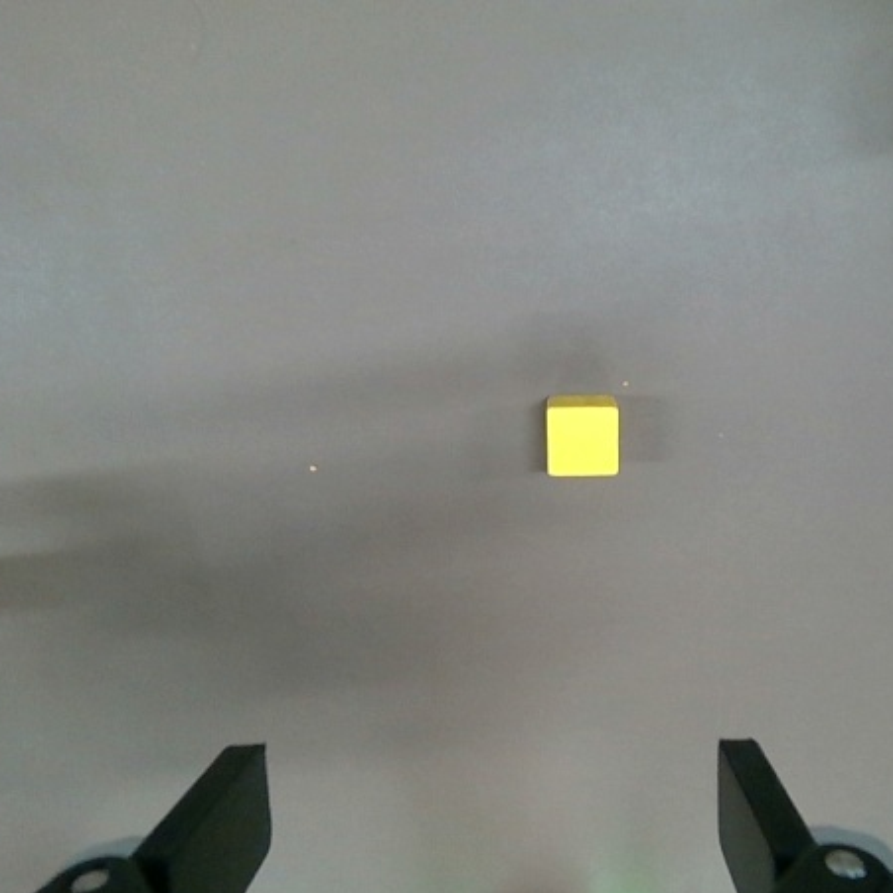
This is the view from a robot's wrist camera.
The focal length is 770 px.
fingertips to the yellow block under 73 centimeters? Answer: Yes.
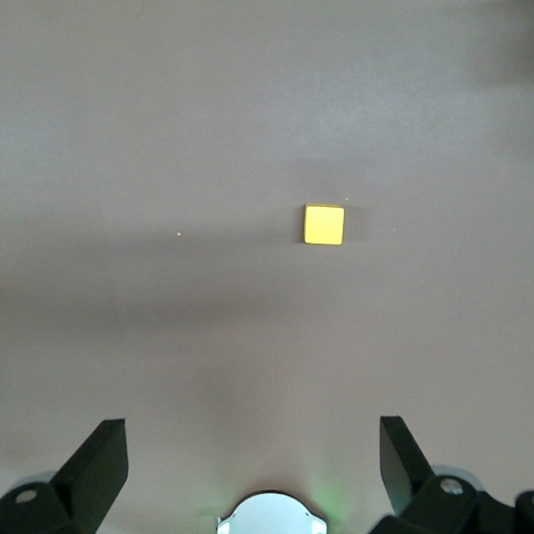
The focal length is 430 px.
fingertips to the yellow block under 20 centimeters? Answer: No.
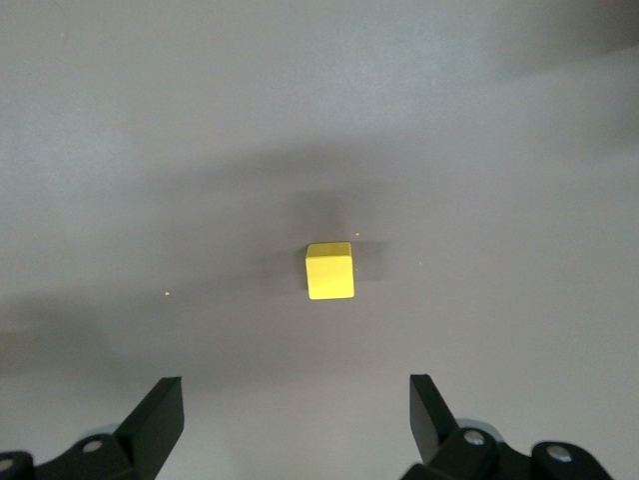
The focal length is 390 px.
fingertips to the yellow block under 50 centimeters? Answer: Yes.
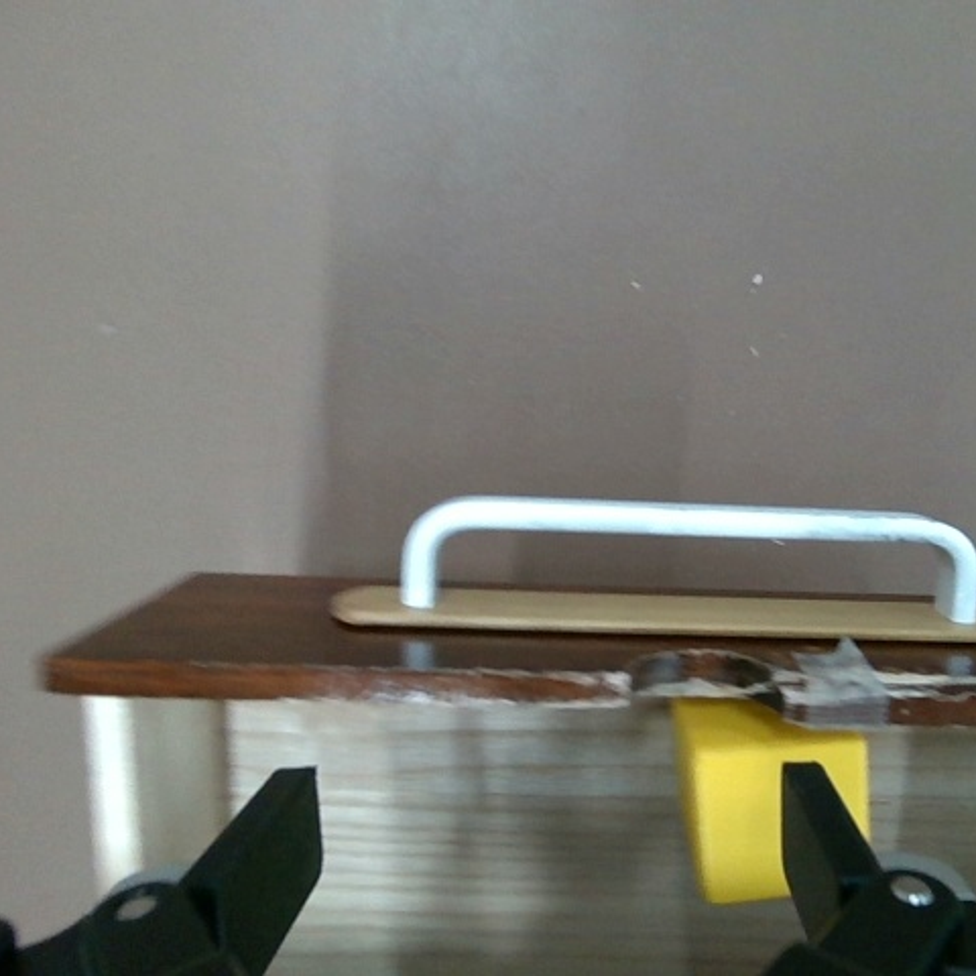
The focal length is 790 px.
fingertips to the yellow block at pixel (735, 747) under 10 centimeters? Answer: Yes.
